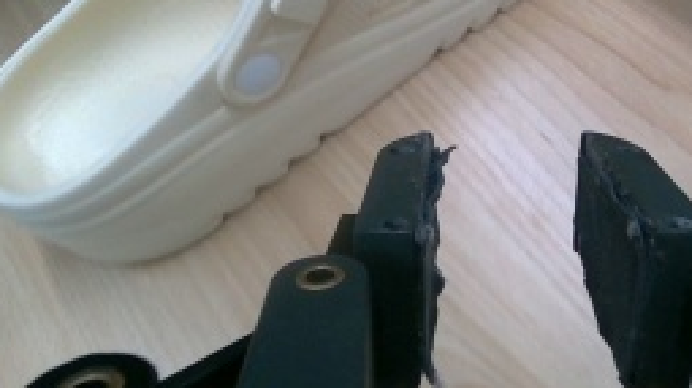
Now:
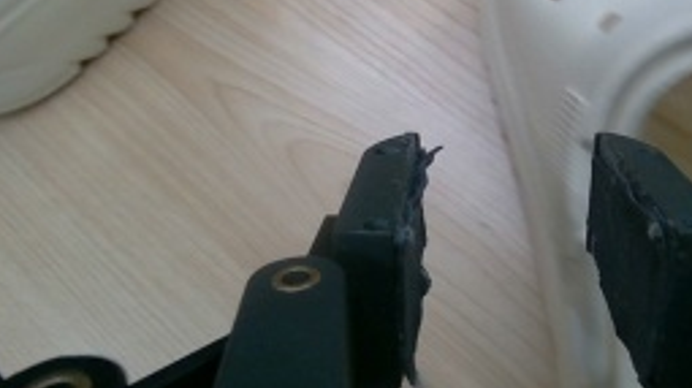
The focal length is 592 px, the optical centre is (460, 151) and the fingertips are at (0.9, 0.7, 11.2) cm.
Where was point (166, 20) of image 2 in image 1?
[321, 170]
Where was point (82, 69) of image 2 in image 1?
[224, 221]
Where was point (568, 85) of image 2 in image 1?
out of view
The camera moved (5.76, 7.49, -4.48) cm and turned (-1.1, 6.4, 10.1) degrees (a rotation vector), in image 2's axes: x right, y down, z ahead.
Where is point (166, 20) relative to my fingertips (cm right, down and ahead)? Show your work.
Same point in image 1: (321, 170)
Lens distortion: small
Corrected for the turn = (321, 170) rotated by (1.1, -6.4, -10.1) degrees = (254, 190)
Parallax in y = 190 - 20 = 170 px
Pixels from centre = 190 - 151 = 39 px
Depth = (focal length * move down - pixels from centre * move ahead) / parallax = (592 * 7.49 - 39 * (-4.48)) / 170 = (4434.08 - (-174.72)) / 170 = 4608.8 / 170 = 27.1 cm
Right of the camera = (x - centre x) * depth / focal length = (166 - 460) * 27.1 / 592 = -13.5 cm
Down from the camera = (y - centre y) * depth / focal length = (20 - 151) * 27.1 / 592 = -6.0 cm
Offset = (right, down, depth) - fingertips = (-13.5, -6.0, 27.1) - (0.9, 0.7, 11.2) = (-14.4, -6.7, 15.9) cm
Between the fingers? no
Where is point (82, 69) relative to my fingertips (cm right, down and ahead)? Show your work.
Same point in image 1: (224, 221)
Lens distortion: small
Corrected for the turn = (224, 221) rotated by (1.1, -6.4, -10.1) degrees = (161, 261)
Parallax in y = 261 - 69 = 192 px
Pixels from centre = 261 - 151 = 110 px
Depth = (focal length * move down - pixels from centre * move ahead) / parallax = (592 * 7.49 - 110 * (-4.48)) / 192 = (4434.08 - (-492.8)) / 192 = 4926.88 / 192 = 25.7 cm
Right of the camera ≈ -16.6 cm
Down from the camera ≈ -3.6 cm
Offset = (right, down, depth) - fingertips = (-16.6, -3.6, 25.7) - (0.9, 0.7, 11.2) = (-17.5, -4.3, 14.5) cm
Between the fingers? no
